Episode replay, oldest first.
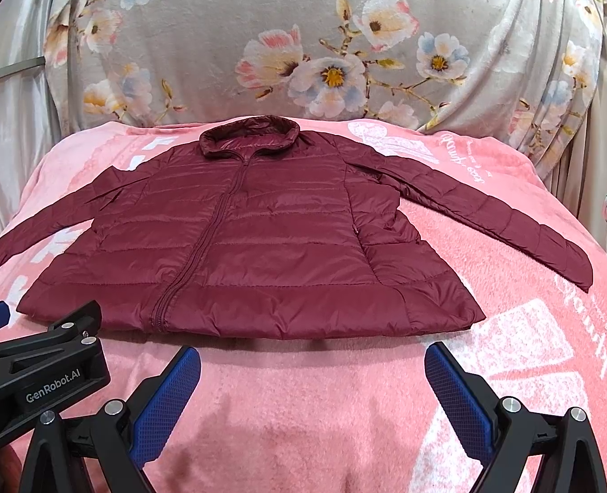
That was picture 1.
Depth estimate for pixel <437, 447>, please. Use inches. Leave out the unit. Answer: 5
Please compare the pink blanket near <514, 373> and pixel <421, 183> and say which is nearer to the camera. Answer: pink blanket near <514, 373>
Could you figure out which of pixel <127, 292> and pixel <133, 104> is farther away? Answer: pixel <133, 104>
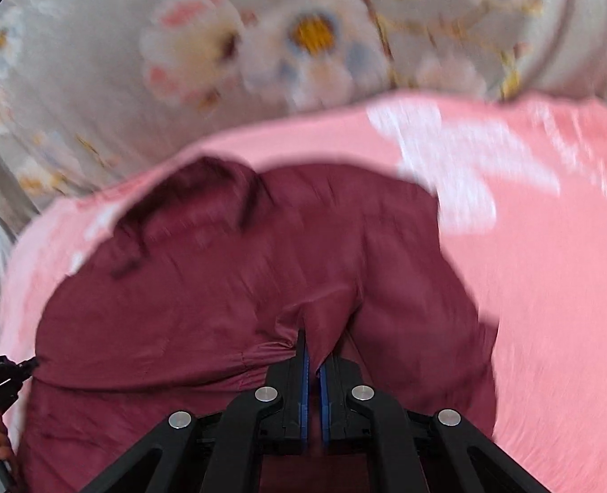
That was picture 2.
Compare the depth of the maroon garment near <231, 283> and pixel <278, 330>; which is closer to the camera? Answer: pixel <278, 330>
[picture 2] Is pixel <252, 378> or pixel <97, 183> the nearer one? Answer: pixel <252, 378>
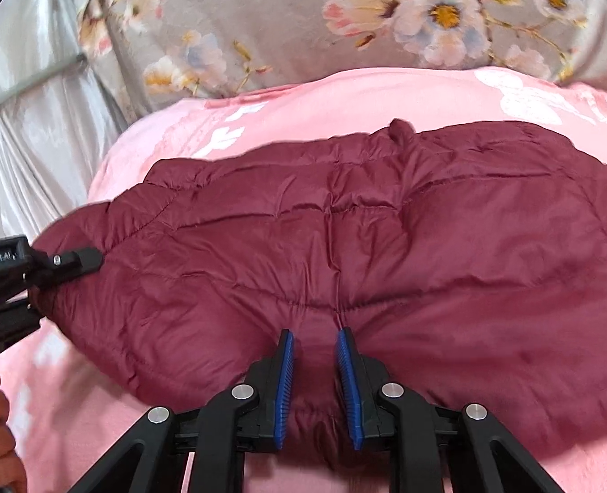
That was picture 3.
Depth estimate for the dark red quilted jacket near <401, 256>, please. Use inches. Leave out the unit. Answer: 5
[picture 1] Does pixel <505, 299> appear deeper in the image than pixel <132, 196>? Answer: No
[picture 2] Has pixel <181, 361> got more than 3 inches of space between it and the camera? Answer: Yes
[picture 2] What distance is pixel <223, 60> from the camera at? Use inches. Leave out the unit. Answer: 13
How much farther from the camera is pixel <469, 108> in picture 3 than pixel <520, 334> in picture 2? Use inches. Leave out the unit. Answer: 7
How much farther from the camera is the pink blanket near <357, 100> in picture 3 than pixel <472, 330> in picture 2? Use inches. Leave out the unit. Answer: 12
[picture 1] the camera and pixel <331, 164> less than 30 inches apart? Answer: Yes
